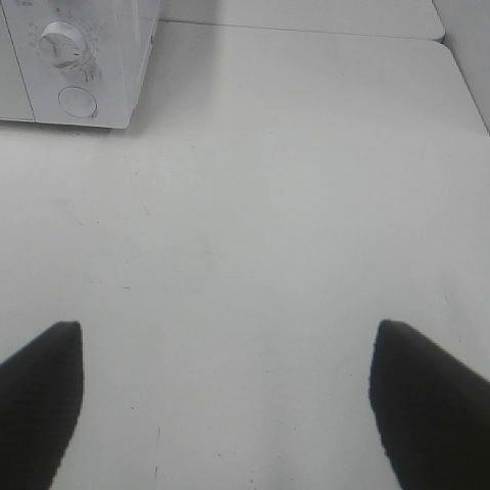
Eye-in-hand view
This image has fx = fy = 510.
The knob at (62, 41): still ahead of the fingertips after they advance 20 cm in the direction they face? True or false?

true

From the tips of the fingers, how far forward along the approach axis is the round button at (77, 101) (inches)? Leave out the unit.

15.8

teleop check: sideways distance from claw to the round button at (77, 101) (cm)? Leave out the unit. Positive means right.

-13.8

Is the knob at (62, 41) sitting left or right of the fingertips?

left

